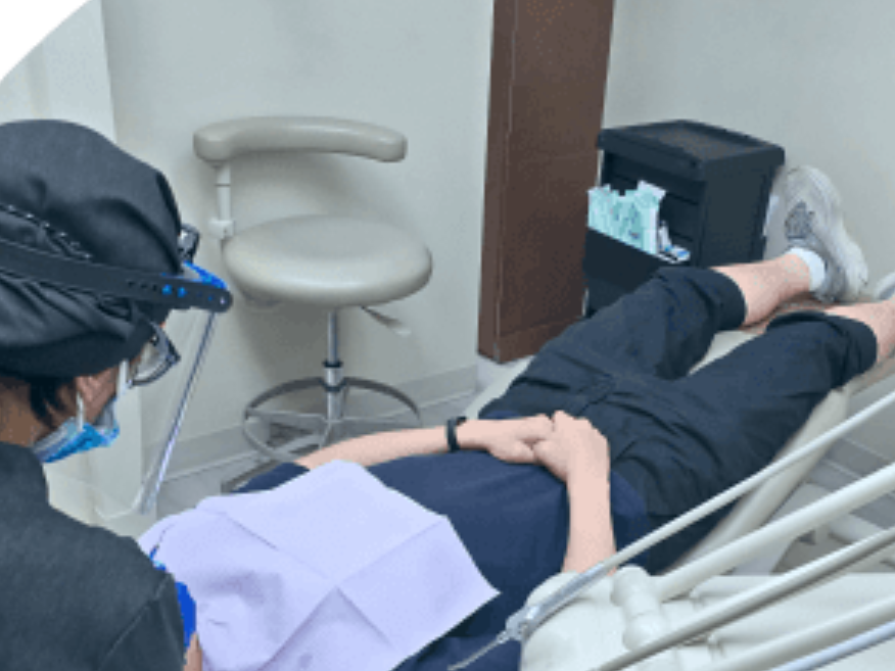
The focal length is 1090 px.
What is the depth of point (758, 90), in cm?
163.1
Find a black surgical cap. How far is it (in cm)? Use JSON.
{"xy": [10, 301], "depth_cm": 86.2}
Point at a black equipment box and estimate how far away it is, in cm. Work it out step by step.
Position in the image: (691, 200)
Edge pixels: (583, 268), (767, 142)
Size in the image = √((767 − 583)² + (268 − 142)²) = 223 px
Physical size ≈ 36.7 cm
Distance = focal length × physical size / size in the image = 1090 × 36.7 / 223 = 179.4 cm
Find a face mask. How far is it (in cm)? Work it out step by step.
Position in the image: (81, 430)
Edge pixels: (41, 461), (124, 384)
Size in the image = √((124 − 41)² + (461 − 384)²) = 113 px
Physical size ≈ 10.1 cm
Distance = focal length × physical size / size in the image = 1090 × 10.1 / 113 = 97.4 cm
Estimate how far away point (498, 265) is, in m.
1.935
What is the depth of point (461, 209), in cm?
187.5
